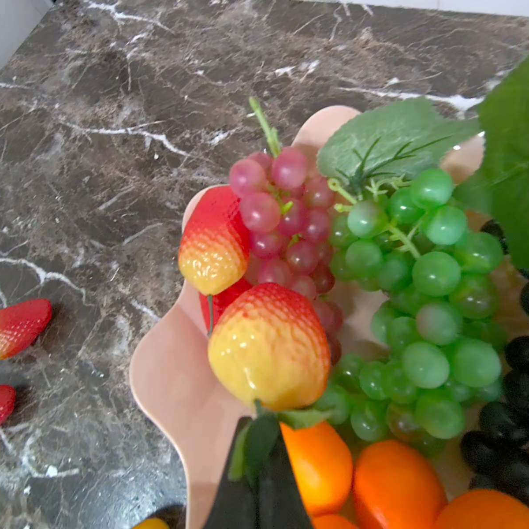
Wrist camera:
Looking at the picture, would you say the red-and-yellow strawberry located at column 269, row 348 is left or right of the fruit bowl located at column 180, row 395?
right

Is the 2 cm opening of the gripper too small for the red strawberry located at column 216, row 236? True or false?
true

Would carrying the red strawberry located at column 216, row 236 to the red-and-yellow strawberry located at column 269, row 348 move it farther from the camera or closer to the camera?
closer

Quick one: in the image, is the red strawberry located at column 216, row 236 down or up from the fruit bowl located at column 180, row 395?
up

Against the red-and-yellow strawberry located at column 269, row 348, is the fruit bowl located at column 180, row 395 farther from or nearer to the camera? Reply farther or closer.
farther

